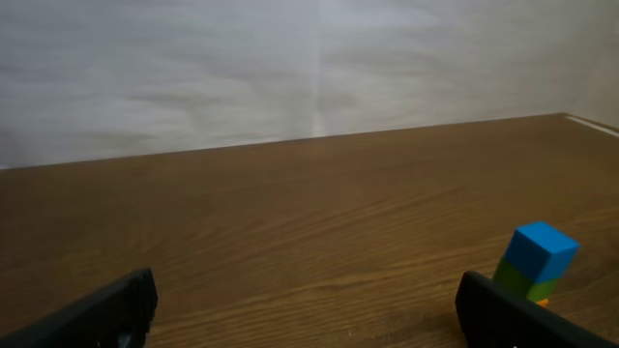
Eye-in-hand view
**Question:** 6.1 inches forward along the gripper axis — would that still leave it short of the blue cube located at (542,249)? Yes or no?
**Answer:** no

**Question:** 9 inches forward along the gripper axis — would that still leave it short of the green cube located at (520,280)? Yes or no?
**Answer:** no

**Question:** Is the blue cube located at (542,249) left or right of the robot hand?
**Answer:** For the blue cube located at (542,249), it's right.

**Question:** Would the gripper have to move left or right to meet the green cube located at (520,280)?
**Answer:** Right!

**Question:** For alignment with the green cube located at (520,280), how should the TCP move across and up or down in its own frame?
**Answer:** Move the gripper 5.8 inches to the right and 3.6 inches down.

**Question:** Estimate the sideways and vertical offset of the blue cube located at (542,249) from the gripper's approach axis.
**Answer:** To line the gripper up with the blue cube located at (542,249) in its own frame, it should move 5.9 inches to the right and 2.3 inches down.

